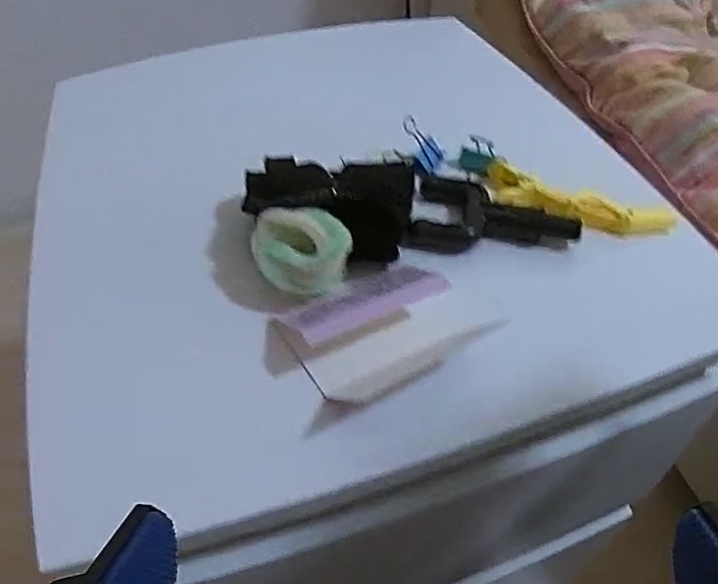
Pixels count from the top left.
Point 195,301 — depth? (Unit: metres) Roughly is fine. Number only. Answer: 0.27
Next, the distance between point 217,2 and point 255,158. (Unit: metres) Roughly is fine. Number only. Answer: 0.74
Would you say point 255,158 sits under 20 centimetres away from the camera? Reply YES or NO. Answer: NO
